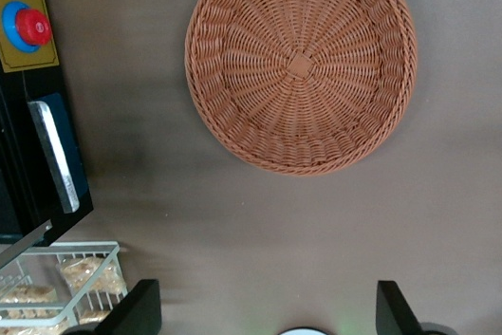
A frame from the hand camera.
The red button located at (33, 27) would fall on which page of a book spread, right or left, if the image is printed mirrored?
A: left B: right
B
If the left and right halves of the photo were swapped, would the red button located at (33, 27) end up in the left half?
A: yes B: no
B
